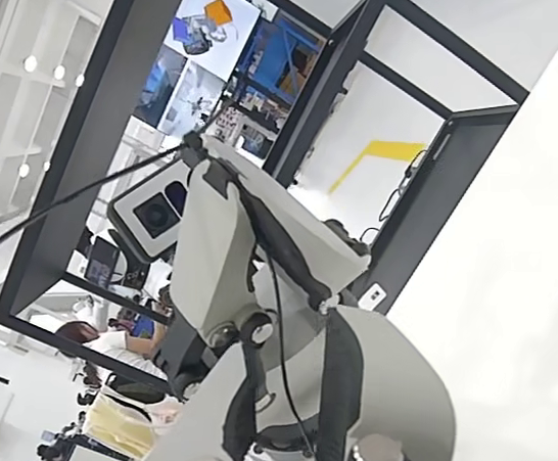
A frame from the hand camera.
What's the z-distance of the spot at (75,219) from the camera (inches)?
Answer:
39.3 inches or so.
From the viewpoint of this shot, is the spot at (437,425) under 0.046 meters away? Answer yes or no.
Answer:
no
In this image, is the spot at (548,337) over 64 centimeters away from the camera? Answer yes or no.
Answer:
no
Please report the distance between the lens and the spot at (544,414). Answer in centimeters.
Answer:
Roughly 29.2 centimeters.
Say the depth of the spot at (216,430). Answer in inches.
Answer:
I'd estimate 3.5 inches.
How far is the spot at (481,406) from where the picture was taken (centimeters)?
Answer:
34.6 centimeters from the camera.
